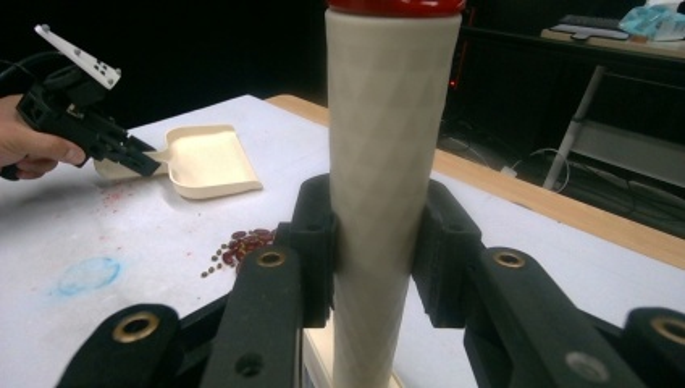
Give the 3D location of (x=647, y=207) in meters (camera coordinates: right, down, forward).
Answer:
(1.398, 0.064, 1.596)

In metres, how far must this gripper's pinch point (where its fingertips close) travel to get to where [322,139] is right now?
0.46

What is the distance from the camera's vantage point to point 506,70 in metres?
1.69

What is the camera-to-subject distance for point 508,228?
39.0 centimetres

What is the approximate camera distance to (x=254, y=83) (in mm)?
1375

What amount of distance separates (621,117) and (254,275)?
172.5cm

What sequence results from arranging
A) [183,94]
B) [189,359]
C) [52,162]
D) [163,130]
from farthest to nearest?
[183,94] → [163,130] → [52,162] → [189,359]

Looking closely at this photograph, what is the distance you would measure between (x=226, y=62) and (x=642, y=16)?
128.8 cm

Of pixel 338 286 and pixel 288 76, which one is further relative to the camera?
pixel 288 76

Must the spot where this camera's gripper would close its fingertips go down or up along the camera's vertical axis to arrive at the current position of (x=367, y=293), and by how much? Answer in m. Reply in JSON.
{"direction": "down", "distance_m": 0.020}

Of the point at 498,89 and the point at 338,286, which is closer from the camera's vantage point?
the point at 338,286

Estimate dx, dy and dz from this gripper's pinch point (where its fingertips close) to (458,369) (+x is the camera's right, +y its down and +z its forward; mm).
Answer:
(77, 123, 145)

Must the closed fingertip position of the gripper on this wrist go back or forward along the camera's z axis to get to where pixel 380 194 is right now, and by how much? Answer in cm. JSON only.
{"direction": "back", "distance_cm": 3.6}

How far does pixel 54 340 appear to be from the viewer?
267mm

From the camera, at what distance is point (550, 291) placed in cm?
6.1

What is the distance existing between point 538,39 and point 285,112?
30.58 inches

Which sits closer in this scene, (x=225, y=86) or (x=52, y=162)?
(x=52, y=162)

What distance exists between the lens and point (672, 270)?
34.2cm

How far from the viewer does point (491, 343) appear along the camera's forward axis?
0.229 feet

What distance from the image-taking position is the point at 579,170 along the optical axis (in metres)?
1.83

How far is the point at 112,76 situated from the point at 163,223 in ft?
0.54

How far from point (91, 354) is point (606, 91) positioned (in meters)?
1.72

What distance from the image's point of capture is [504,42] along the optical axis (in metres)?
1.00

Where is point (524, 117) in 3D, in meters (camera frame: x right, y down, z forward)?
(0.868, -0.364, 1.664)

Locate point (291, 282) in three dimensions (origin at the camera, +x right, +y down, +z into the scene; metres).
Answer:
(-0.009, 0.016, 0.065)

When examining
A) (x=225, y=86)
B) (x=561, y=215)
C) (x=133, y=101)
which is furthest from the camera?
(x=225, y=86)

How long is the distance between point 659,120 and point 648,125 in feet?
0.11
